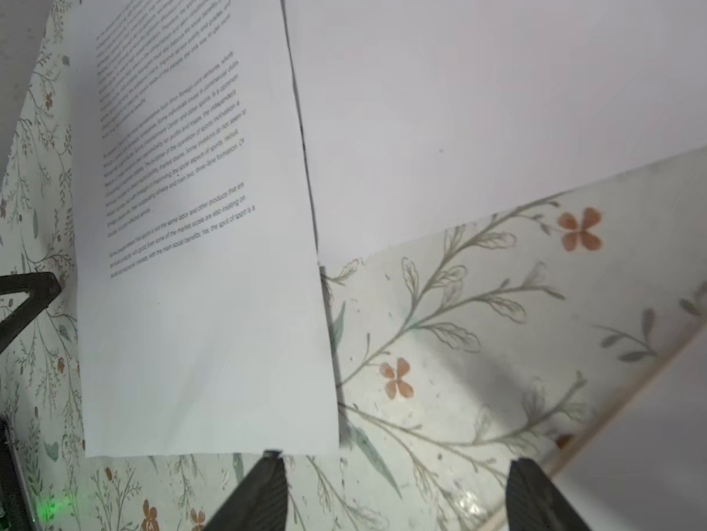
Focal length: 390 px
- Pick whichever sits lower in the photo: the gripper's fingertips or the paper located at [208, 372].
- The gripper's fingertips
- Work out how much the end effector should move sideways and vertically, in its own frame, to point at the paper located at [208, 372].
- Left by 9.2 cm, down by 4.8 cm
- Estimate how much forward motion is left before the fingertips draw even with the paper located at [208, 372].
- ~8.9 cm
